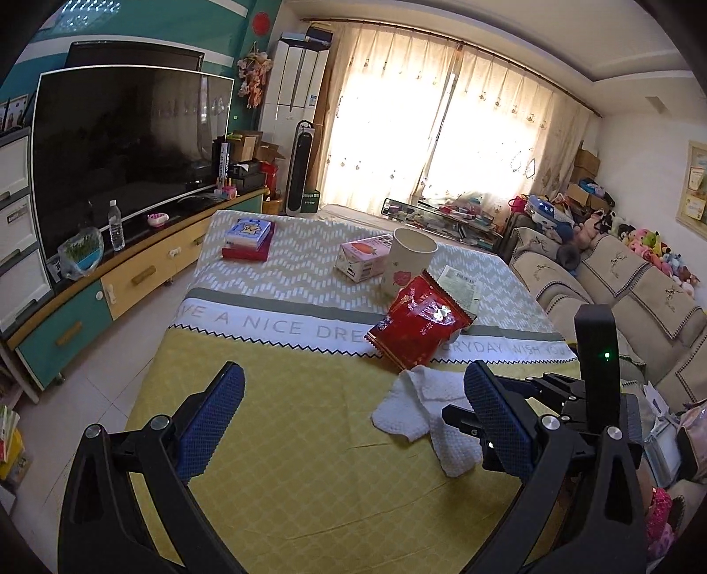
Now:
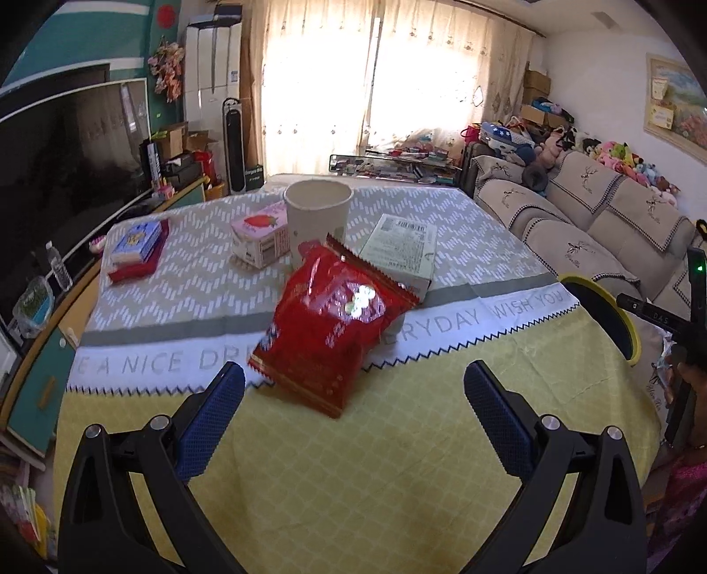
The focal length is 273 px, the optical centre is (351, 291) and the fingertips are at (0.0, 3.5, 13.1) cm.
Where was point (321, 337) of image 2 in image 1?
[418, 328]
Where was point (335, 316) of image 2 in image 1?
[428, 318]
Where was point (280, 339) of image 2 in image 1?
[392, 325]
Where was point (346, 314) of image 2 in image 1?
[434, 318]
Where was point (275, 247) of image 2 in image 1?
[371, 270]
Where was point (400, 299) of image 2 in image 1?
[462, 318]
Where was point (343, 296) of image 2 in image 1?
[433, 308]
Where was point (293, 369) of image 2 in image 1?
[395, 346]
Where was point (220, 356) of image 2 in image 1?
[332, 332]
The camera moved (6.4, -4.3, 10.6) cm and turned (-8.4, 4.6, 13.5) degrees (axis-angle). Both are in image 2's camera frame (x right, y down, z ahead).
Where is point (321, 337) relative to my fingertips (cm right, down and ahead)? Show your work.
Match in image 1: (418, 328)
Lens distortion: small
With the camera's turn undone = (418, 328) rotated by (8.4, -4.6, -13.5) degrees = (397, 274)
Shift in x = 397 - 321 = 76 px
Pixels from centre = 397 - 351 = 46 px
Depth = (focal length * move right - pixels from centre * move ahead) / shift = (273 * 6.4 - 46 * 10.6) / 76 = (1747.2 - 487.6) / 76 = 1259.6 / 76 = 16.6 cm
Right of the camera = (x - centre x) * depth / focal length = (321 - 351) * 16.6 / 273 = -1.8 cm
Down from the camera = (y - centre y) * depth / focal length = (337 - 291) * 16.6 / 273 = 2.8 cm
Offset = (right, down, depth) - fingertips = (-1.8, 2.8, 16.6) - (0.0, 3.5, 13.1) = (-1.8, -0.7, 3.5) cm
Between the fingers? no
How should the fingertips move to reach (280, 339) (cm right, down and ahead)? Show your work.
Match in image 1: (392, 325)
Lens distortion: small
With the camera's turn undone = (392, 325) rotated by (8.4, -4.6, -13.5) degrees = (372, 277)
Shift in x = 372 - 280 = 92 px
Pixels from centre = 372 - 351 = 21 px
Depth = (focal length * move right - pixels from centre * move ahead) / shift = (273 * 6.4 - 21 * 10.6) / 92 = (1747.2 - 222.6) / 92 = 1524.6 / 92 = 16.6 cm
Right of the camera ≈ -4.4 cm
Down from the camera ≈ 3.1 cm
Offset = (right, down, depth) - fingertips = (-4.4, 3.1, 16.6) - (0.0, 3.5, 13.1) = (-4.4, -0.4, 3.5) cm
Between the fingers? no
